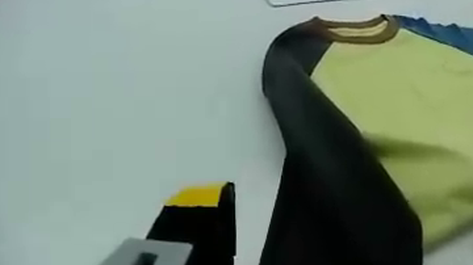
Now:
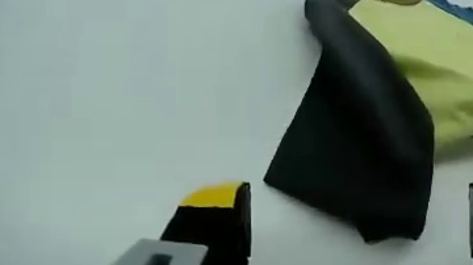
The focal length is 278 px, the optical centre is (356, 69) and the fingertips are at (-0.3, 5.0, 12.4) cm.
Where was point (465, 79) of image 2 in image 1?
[454, 156]
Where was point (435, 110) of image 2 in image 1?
[420, 204]
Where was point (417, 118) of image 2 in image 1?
[400, 213]
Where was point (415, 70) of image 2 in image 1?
[394, 151]
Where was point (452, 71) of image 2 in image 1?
[438, 147]
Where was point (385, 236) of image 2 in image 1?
out of view
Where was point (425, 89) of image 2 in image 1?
[406, 177]
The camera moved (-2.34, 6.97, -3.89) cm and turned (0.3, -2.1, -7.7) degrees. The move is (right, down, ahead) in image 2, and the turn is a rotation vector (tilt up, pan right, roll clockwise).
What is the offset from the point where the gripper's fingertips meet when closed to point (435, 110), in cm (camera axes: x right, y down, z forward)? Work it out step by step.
Match in image 1: (420, 204)
Lens distortion: too large to triangulate
Estimated depth ≈ 21.8 cm
Right of the camera ≈ 6.4 cm
Down from the camera ≈ 3.4 cm
Offset = (right, down, depth) - fingertips = (6.4, 3.4, 21.8) - (-0.3, 5.0, 12.4) = (6.7, -1.6, 9.4) cm
Is that point where the fingertips would close? no
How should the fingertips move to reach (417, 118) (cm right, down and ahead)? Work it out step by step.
Match in image 1: (400, 213)
Lens distortion: too large to triangulate
Estimated depth ≈ 20.0 cm
Right of the camera = (x - centre x) · depth / focal length = (417 - 356) · 20.0 / 278 = 4.4 cm
Down from the camera = (y - centre y) · depth / focal length = (118 - 69) · 20.0 / 278 = 3.5 cm
Offset = (right, down, depth) - fingertips = (4.4, 3.5, 20.0) - (-0.3, 5.0, 12.4) = (4.7, -1.5, 7.6) cm
Is that point where the fingertips would close? no
